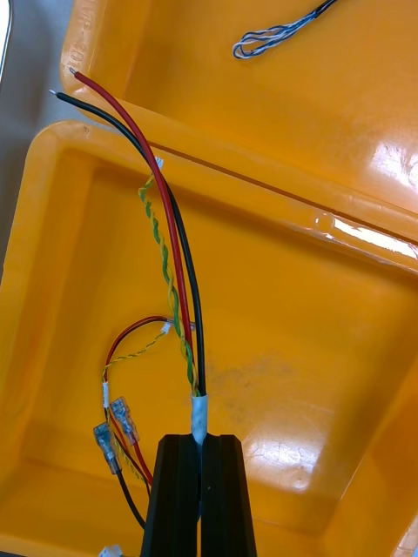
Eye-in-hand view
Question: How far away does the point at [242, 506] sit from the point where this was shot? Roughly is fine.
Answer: Close to 3 inches.

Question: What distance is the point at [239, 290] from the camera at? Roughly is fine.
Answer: It's roughly 11 inches from the lens.

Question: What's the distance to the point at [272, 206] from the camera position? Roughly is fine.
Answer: Approximately 8 inches.

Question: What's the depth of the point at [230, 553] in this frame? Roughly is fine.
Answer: Depth: 3 inches.

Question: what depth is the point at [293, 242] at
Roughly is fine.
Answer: It's 10 inches away.

